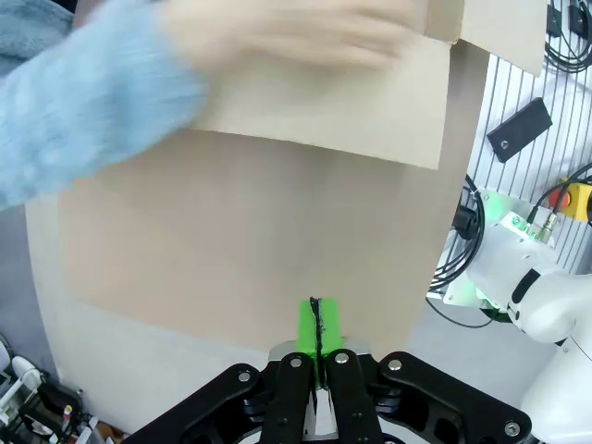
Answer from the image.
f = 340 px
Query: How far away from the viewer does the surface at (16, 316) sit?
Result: Somewhere near 167.9cm.
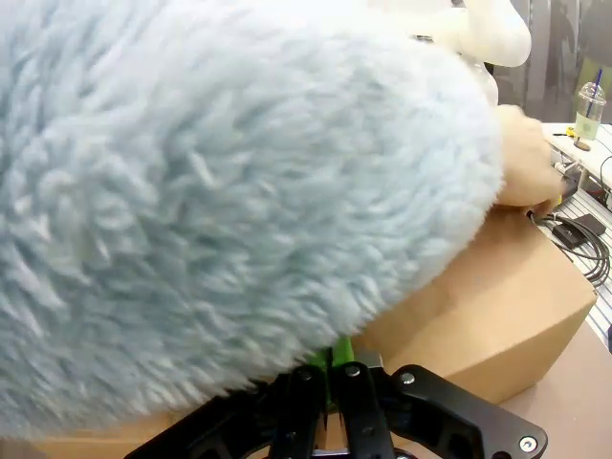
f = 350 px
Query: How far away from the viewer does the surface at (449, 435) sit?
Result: Somewhere near 7.6cm.
